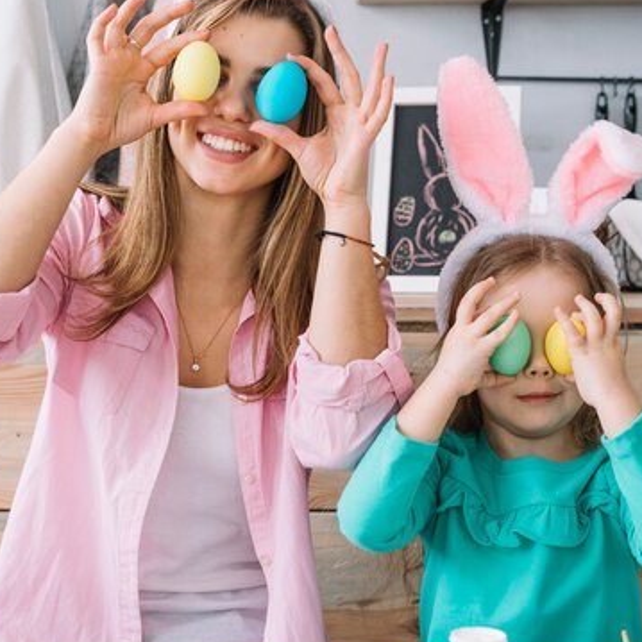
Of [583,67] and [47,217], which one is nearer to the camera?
[47,217]

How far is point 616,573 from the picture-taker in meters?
1.45

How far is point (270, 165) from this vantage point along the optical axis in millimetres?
1527

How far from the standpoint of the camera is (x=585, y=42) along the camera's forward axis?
2.71m

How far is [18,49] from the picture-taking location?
2.51m

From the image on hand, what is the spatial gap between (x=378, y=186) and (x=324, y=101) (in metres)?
1.03

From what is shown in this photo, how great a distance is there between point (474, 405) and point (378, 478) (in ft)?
0.76

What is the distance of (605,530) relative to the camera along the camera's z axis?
1438 millimetres

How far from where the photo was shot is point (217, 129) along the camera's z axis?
1490 mm

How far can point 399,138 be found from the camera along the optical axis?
252 cm

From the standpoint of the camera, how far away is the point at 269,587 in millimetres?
1520

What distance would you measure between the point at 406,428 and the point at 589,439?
28cm

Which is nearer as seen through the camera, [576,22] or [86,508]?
[86,508]

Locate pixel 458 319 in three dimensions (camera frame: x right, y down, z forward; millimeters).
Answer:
(139, -2, 1371)

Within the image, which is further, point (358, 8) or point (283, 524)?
point (358, 8)

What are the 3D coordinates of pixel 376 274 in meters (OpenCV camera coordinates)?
(0.06, -0.05, 1.52)

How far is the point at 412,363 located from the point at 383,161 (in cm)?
49

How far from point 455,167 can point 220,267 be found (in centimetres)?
31

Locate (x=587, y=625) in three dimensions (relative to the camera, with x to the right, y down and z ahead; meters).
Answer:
(0.28, 0.32, 1.42)

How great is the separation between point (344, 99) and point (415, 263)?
98 cm

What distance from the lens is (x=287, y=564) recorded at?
151cm
